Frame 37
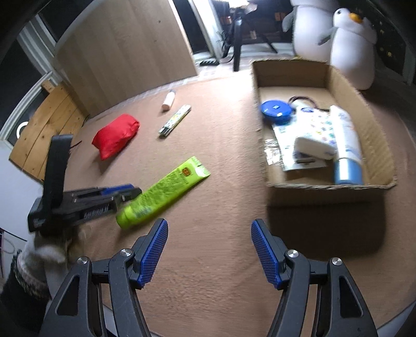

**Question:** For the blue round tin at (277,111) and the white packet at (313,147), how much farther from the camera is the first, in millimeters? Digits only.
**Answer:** 55

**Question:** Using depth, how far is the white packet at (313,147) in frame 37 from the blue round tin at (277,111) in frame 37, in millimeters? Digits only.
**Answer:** 88

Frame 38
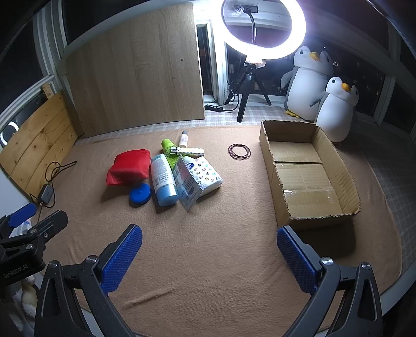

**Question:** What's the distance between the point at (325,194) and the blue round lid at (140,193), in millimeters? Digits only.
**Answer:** 397

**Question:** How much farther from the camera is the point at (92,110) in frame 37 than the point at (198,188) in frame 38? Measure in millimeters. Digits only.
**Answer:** 253

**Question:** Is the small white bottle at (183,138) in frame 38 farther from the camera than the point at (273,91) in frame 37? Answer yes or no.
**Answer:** yes

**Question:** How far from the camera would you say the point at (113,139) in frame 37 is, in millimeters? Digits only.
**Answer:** 298

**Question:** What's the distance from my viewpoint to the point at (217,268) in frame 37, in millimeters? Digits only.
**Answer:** 163

